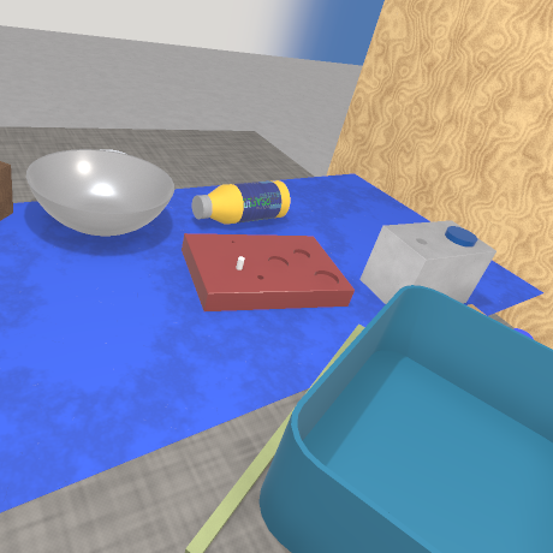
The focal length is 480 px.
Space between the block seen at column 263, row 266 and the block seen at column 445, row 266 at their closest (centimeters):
4.4
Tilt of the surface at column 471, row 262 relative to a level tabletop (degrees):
90
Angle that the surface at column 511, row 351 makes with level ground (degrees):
90
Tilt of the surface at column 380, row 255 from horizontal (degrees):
90
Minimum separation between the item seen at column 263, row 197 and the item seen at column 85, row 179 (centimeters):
3.6
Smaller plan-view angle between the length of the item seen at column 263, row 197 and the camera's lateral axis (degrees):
36
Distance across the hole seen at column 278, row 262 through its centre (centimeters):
2.4
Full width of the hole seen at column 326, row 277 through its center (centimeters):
2.9
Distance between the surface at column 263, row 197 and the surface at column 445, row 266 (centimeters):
23.7
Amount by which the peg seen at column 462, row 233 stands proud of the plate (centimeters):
0.7
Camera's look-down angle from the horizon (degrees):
33
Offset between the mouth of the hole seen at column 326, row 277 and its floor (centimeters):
0.5
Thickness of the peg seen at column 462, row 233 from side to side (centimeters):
3.5
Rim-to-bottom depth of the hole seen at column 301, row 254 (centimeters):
0.5
